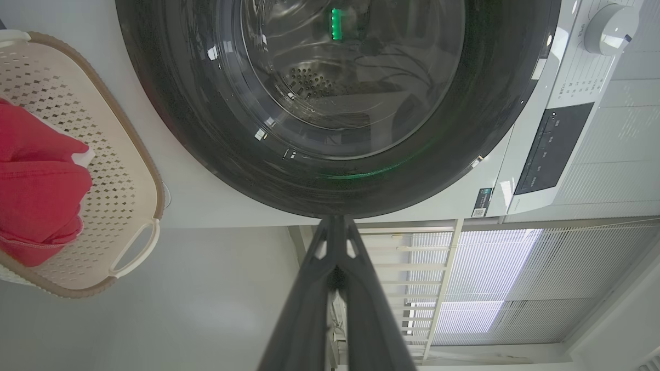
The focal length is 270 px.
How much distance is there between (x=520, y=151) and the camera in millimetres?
434

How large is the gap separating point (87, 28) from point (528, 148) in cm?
67.4

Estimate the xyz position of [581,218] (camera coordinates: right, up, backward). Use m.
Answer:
(1.688, -0.218, -1.667)

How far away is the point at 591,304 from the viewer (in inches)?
81.09

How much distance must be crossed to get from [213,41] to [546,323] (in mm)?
3164

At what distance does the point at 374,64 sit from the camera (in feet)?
1.295

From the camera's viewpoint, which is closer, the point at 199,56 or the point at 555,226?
the point at 199,56

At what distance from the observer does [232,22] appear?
37.5 centimetres

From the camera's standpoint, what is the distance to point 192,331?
0.785 m

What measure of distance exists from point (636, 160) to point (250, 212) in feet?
7.103

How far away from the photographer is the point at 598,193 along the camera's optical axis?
1564mm

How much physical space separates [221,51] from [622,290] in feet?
10.088

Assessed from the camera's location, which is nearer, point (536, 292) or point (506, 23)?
point (506, 23)

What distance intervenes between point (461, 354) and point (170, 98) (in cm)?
310.8

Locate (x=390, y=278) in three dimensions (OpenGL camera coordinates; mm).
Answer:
(470, -719, -1993)

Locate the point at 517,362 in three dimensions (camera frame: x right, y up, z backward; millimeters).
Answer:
(1793, -1688, -2325)

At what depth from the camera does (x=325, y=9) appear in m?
0.374

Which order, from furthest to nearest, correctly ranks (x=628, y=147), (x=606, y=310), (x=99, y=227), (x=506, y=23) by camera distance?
(x=606, y=310) > (x=628, y=147) > (x=99, y=227) > (x=506, y=23)

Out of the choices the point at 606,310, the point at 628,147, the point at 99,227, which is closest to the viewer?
the point at 99,227

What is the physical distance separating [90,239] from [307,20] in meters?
0.474

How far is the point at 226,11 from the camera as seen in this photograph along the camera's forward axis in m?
0.363

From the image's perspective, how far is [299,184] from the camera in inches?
17.27

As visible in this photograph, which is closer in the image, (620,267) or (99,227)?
(99,227)
